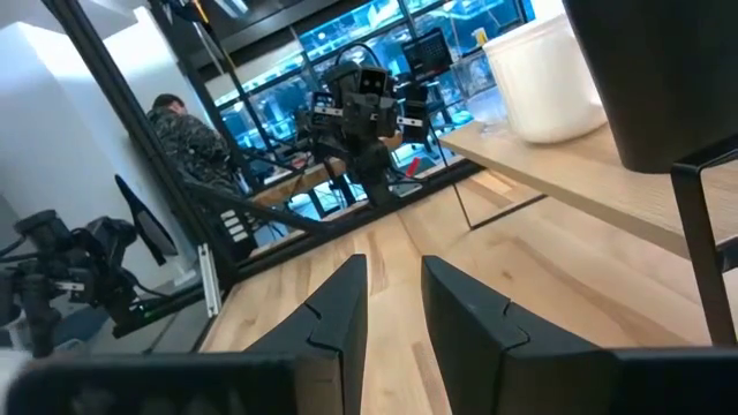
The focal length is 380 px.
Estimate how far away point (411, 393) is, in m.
0.327
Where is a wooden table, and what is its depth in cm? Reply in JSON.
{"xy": [389, 300], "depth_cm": 48.2}
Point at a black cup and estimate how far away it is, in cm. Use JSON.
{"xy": [663, 75], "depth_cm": 16.9}
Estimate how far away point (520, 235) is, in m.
0.487
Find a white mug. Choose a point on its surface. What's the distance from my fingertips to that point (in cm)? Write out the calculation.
Where the fingertips would meet: pixel (405, 271), depth ≈ 10.9 cm
White mug: pixel (542, 75), depth ≈ 26.7 cm
Forward = object depth - fingertip depth = 26.7 - 10.9 = 15.8 cm
Right of the fingertips ≈ 11.4 cm
Down from the fingertips ≈ -11.3 cm
Straight-line distance = √(forward² + right² + down²) = √(15.8² + 11.4² + (-11.3)²) = 22.5 cm
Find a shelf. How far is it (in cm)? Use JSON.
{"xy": [577, 173], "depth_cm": 23.4}
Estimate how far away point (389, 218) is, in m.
0.761
